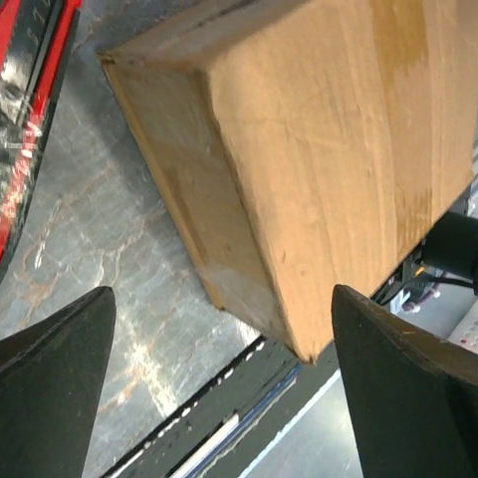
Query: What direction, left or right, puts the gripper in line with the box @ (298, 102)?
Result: right
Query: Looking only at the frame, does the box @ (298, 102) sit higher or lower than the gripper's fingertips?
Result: higher
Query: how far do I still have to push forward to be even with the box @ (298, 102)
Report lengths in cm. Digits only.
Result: 6.1
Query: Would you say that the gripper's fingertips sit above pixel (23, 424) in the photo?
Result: yes
